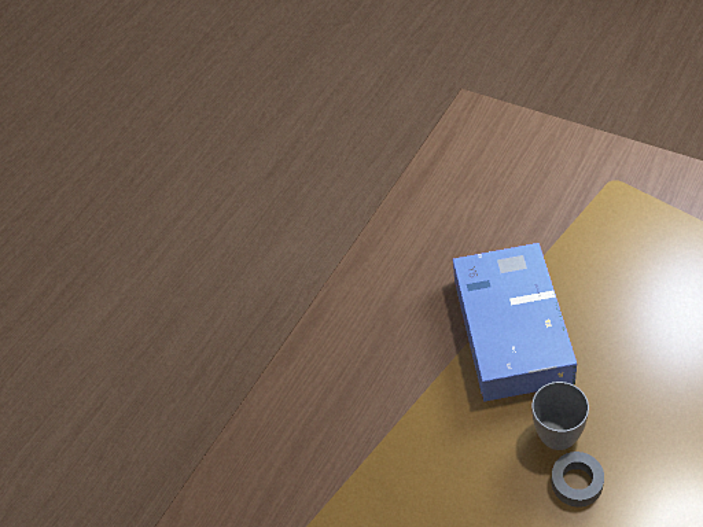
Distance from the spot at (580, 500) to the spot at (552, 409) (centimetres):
11.2
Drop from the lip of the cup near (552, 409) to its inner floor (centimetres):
5.9
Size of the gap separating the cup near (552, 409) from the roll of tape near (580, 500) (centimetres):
0.8
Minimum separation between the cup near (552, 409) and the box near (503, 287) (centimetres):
2.7
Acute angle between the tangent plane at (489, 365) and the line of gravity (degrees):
90
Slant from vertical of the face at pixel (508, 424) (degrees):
90
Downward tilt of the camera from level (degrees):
52
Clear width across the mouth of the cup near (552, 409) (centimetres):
5.7
